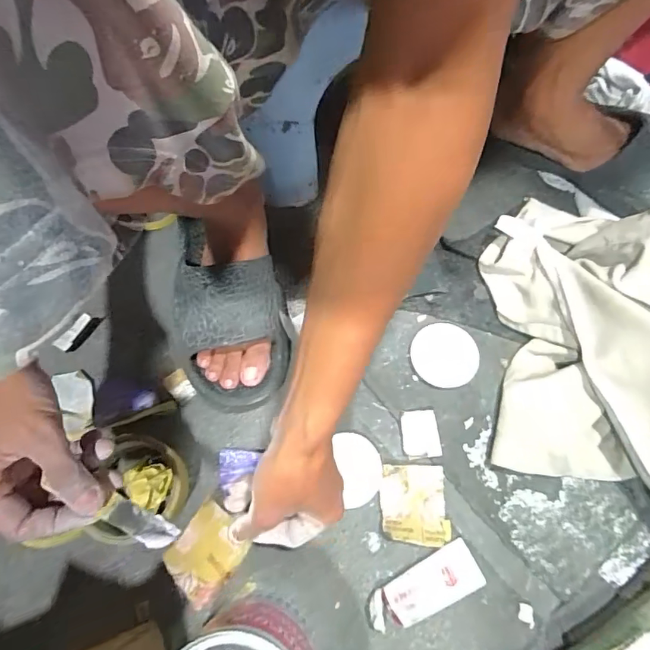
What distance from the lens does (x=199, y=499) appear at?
46.2 cm

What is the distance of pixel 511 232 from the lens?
1.645ft

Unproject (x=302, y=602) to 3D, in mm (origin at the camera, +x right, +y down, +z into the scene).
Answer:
(-20, 244, 432)

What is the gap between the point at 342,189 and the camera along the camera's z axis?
0.891ft

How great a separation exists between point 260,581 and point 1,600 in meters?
0.234

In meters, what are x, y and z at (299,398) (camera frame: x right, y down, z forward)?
(-0.018, 0.049, 0.328)

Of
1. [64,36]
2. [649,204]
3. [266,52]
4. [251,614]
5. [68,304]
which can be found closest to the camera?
[68,304]

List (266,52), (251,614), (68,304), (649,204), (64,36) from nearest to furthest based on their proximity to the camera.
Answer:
(68,304) → (64,36) → (266,52) → (251,614) → (649,204)

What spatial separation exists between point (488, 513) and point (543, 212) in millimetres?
332

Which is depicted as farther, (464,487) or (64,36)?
(464,487)

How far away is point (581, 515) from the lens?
17.08 inches

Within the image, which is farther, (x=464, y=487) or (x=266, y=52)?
(x=464, y=487)

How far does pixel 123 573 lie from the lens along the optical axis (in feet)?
1.459

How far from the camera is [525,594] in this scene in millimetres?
423

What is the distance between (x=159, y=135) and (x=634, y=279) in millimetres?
416

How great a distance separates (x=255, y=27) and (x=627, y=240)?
360mm

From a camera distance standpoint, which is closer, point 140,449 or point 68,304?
point 68,304

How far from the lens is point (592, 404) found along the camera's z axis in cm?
44.2

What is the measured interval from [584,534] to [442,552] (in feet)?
0.419

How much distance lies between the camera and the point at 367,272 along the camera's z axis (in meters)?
0.272

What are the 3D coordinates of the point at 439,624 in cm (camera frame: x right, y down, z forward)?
(9.9, 25.5, 41.9)

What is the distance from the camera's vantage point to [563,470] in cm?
43.5

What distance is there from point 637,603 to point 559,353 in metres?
0.209
